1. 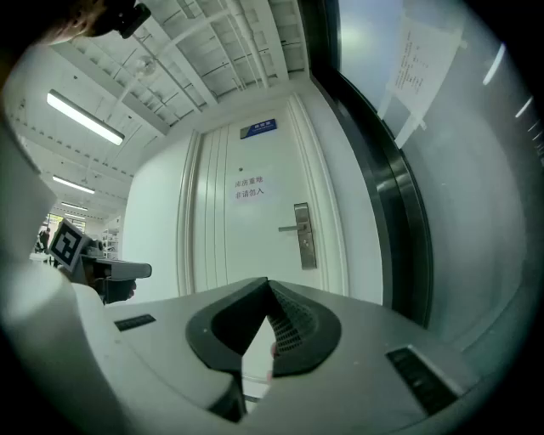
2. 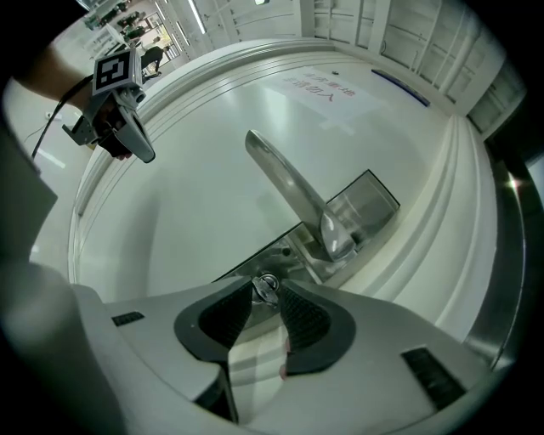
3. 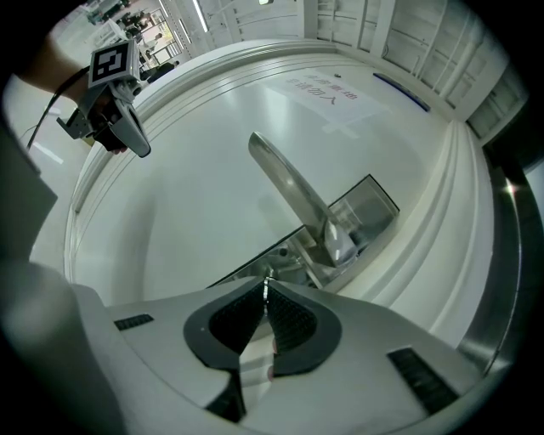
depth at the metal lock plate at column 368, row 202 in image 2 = 14.1 centimetres
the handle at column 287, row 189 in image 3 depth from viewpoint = 9.4 centimetres
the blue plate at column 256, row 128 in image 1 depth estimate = 86.2 centimetres
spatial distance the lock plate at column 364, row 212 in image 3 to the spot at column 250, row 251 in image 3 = 15.1 centimetres
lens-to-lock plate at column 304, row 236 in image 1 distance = 62.3 centimetres
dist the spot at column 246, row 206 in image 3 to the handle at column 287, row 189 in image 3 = 8.5 centimetres
